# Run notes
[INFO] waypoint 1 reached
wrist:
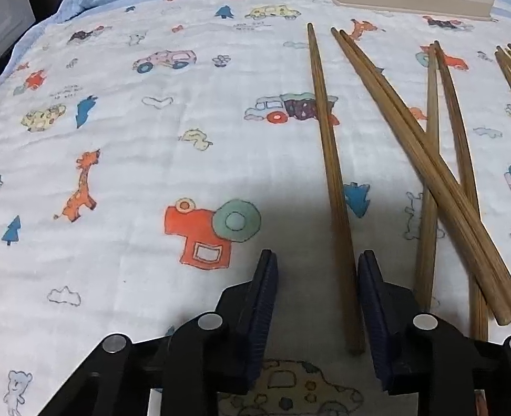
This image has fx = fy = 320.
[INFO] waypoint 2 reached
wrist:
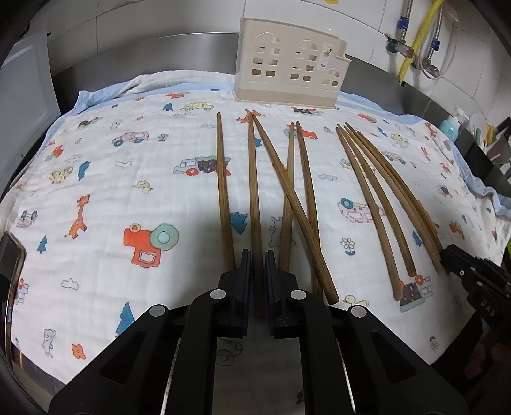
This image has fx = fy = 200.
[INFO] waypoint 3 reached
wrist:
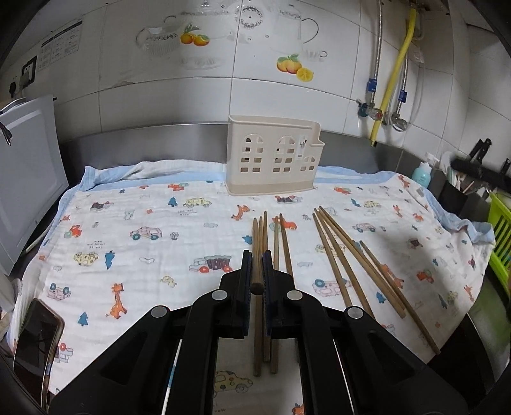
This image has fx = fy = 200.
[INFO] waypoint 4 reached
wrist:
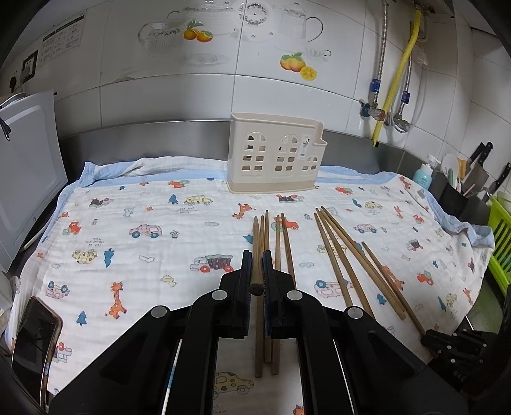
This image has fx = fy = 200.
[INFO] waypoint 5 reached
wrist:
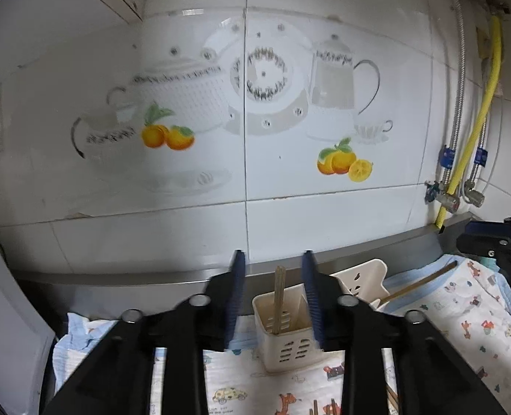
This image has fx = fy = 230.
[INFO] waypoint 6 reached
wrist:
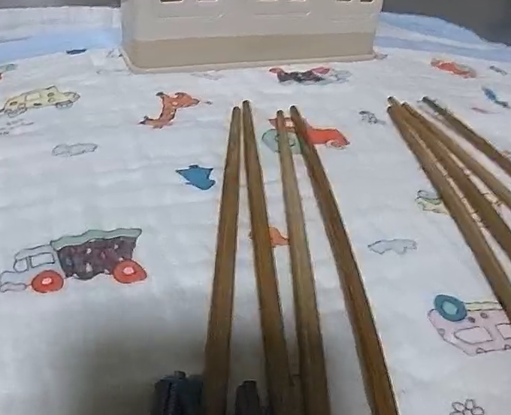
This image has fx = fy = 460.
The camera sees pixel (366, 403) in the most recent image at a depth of 127mm.
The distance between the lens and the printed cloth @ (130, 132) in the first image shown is 184mm.
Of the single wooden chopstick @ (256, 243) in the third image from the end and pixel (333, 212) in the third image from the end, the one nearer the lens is the single wooden chopstick @ (256, 243) in the third image from the end.
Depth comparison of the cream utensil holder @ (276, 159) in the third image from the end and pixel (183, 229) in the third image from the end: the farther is the cream utensil holder @ (276, 159) in the third image from the end.
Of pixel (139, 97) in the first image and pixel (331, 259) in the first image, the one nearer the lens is pixel (331, 259) in the first image.
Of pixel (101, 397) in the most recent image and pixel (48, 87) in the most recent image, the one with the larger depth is pixel (48, 87) in the most recent image.
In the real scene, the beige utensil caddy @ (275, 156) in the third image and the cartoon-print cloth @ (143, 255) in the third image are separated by 272mm, point to point.
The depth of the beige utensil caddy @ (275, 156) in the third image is 351mm.
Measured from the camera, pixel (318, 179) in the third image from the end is 475mm away.
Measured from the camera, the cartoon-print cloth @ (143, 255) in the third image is 228mm away.
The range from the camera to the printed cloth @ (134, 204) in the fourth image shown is 303mm.
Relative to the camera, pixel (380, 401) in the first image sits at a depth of 97mm.
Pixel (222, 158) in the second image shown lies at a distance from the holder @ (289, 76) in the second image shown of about 194mm.
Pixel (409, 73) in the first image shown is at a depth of 194mm.
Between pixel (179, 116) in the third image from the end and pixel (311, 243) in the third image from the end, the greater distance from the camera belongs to pixel (179, 116) in the third image from the end.
